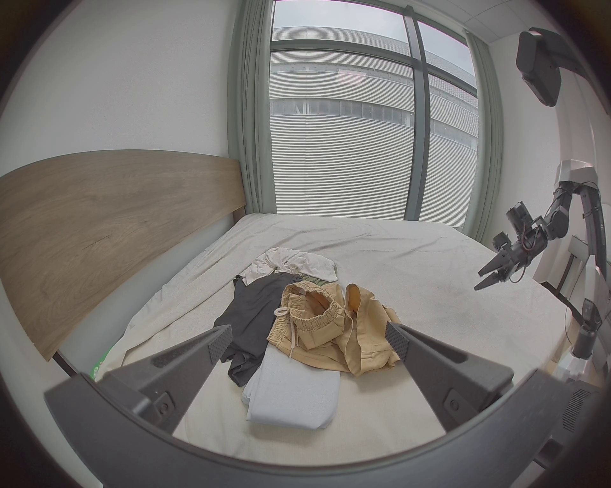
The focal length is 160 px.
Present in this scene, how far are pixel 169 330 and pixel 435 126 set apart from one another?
223.8 cm

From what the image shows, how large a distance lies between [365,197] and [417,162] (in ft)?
2.06

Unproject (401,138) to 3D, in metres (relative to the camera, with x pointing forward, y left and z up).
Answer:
(1.254, -0.911, 1.005)

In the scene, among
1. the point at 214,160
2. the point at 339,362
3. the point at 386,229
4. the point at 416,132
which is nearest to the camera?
the point at 339,362

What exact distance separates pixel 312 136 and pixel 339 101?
0.41 meters

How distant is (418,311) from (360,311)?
244 millimetres

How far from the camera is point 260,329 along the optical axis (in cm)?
34.0

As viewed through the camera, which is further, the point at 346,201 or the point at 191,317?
the point at 346,201

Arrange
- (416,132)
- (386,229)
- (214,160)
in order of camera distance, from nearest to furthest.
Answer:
(214,160)
(386,229)
(416,132)

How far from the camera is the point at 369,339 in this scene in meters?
0.30

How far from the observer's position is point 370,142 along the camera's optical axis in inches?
50.58

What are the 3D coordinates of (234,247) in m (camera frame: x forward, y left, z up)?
(0.794, 0.357, -0.014)

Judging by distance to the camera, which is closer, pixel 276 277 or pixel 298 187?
pixel 276 277

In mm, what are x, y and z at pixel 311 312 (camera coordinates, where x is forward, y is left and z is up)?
(366, -13, -158)

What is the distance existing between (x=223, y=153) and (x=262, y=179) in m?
0.37

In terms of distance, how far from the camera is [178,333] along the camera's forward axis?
321mm

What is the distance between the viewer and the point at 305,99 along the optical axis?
114.9 centimetres

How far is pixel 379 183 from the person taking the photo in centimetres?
142.8

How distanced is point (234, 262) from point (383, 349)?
0.61 m

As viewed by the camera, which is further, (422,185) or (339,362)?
(422,185)

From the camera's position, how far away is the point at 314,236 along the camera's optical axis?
94.6 cm

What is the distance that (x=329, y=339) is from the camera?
0.31 meters

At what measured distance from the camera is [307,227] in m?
1.10
